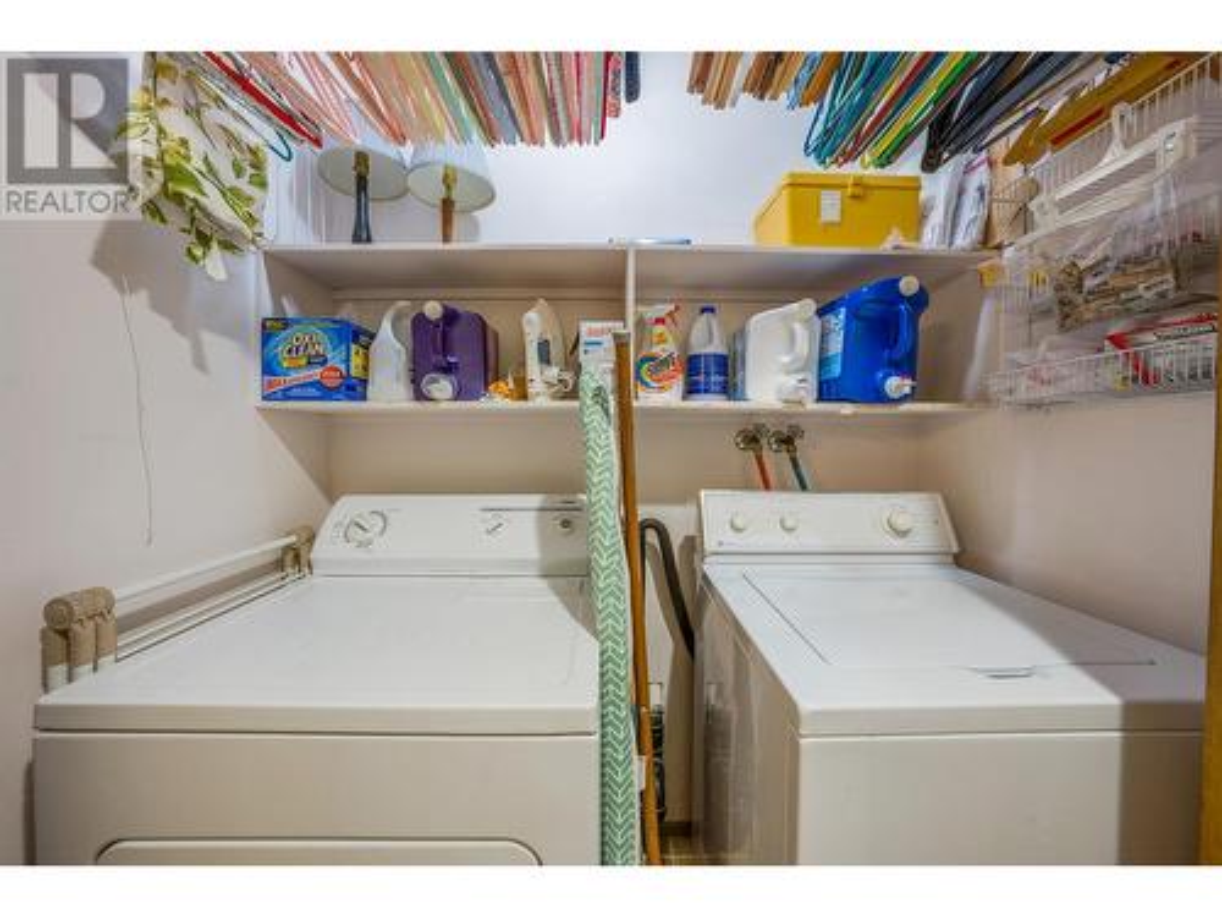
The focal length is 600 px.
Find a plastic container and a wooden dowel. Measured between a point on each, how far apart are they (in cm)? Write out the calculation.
Plastic container: pixel (841, 211), depth ≈ 115.9 cm
Wooden dowel: pixel (634, 585), depth ≈ 91.3 cm
Gap in the image plane ≈ 78.0 cm
Depth gap = 115.9 - 91.3 = 24.6 cm
Distance = sqrt(gap in the image plane^2 + depth gap^2) = sqrt(78.0^2 + 24.6^2) = 81.8 cm
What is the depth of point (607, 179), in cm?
134.9
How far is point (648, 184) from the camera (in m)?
1.356
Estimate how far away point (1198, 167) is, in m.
0.725
